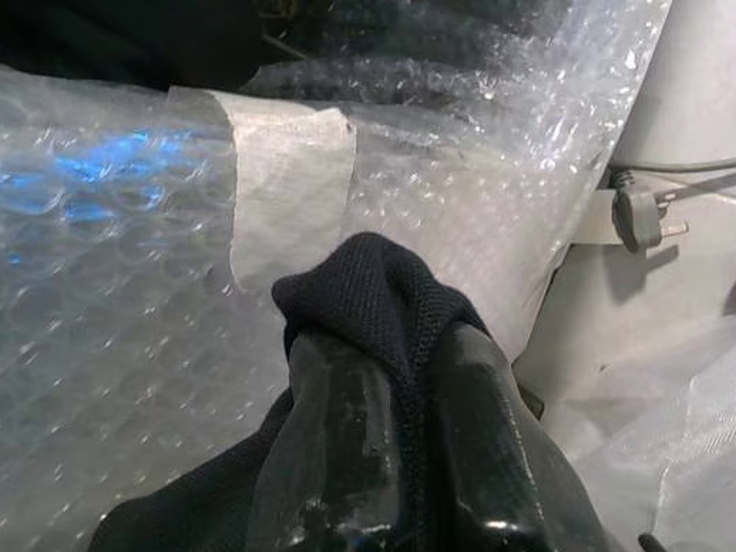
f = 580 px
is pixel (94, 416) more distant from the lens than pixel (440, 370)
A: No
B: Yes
B: Yes
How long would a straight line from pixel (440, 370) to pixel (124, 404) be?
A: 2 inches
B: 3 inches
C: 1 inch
B: 3 inches
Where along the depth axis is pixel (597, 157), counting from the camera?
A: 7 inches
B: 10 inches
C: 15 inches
B: 10 inches
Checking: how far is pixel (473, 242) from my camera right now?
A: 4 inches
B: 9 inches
B: 9 inches
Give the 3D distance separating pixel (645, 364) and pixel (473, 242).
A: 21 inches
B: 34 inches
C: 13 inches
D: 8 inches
C: 13 inches
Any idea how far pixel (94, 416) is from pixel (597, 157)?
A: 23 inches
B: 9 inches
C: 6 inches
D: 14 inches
B: 9 inches
